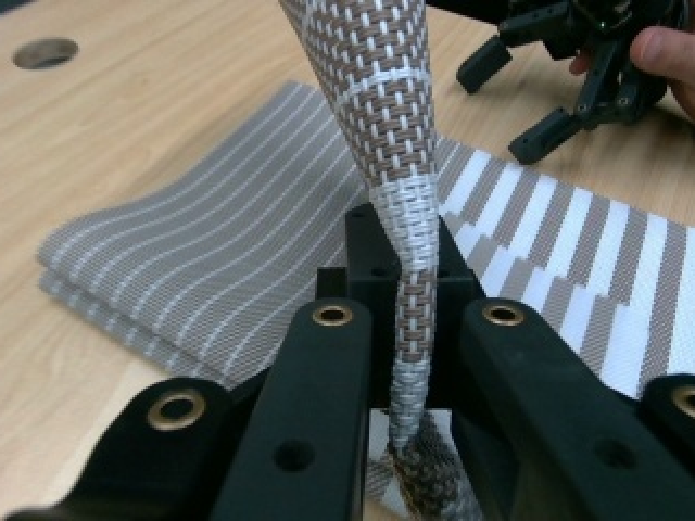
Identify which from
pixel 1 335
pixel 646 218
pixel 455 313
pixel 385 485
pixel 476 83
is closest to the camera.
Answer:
pixel 455 313

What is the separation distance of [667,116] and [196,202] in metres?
0.35

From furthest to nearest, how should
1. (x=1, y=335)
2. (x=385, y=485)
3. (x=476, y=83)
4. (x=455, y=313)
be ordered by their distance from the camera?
(x=476, y=83) → (x=1, y=335) → (x=385, y=485) → (x=455, y=313)

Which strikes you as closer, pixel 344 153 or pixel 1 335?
pixel 1 335

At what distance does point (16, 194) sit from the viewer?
289mm

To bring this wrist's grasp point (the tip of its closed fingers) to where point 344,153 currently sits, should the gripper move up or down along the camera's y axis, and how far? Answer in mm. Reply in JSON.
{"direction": "up", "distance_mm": 68}

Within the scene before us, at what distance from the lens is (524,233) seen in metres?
0.28

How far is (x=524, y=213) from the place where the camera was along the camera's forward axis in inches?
11.26

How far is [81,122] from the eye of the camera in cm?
33.2

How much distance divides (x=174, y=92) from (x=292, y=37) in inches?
4.63

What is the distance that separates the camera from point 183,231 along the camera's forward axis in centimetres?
25.7

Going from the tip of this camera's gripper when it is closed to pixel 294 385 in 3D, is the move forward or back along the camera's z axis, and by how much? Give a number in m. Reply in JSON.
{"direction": "back", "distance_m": 0.043}

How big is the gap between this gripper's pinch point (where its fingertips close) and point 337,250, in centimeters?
15.8

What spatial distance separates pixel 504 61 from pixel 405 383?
33.2 centimetres

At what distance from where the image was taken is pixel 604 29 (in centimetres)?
28.2

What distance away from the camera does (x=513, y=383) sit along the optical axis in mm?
64

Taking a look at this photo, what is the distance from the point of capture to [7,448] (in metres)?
0.20

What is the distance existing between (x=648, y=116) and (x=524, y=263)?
19.5 cm

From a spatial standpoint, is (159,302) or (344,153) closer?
(159,302)

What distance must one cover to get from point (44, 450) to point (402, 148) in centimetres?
20.7

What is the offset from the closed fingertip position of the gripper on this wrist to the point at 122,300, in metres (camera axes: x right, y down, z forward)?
(-0.110, 0.023, 0.110)

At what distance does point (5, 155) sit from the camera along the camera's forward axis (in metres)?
0.31

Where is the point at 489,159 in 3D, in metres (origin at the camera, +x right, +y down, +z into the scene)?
(0.096, -0.068, 0.316)

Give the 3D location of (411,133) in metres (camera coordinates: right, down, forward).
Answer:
(0.011, -0.022, 0.080)

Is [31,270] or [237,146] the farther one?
[237,146]

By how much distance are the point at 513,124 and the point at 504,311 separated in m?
0.30

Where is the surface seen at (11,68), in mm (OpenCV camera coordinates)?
(-259, -149, 369)
